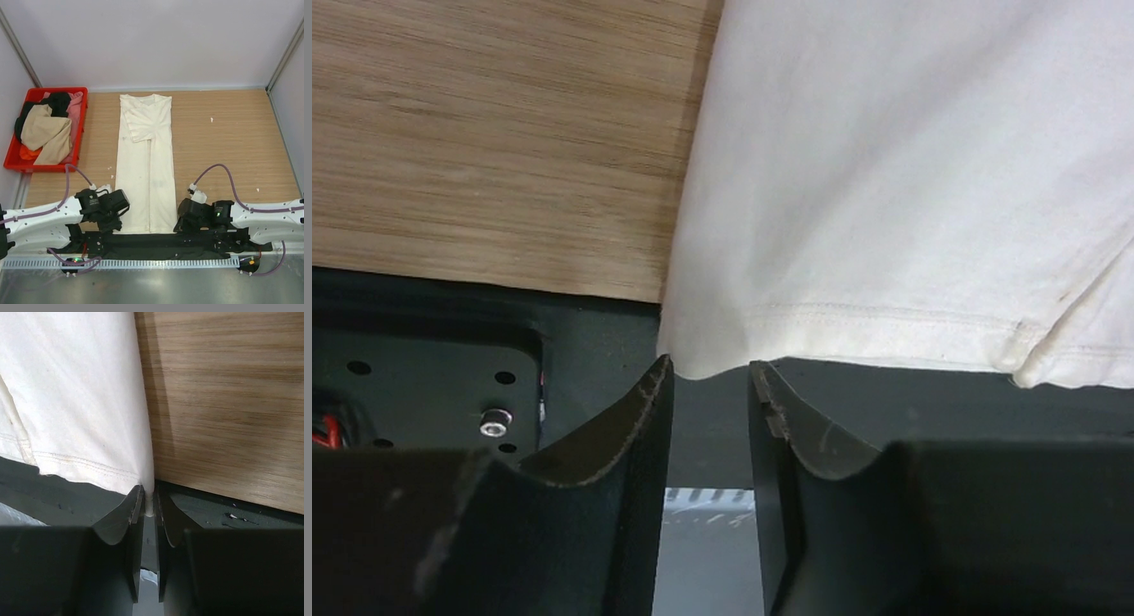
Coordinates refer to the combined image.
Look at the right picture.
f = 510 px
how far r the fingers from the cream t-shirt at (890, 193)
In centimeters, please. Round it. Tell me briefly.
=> From the end effector fingertips to the cream t-shirt at (890, 193) it is 7 cm.
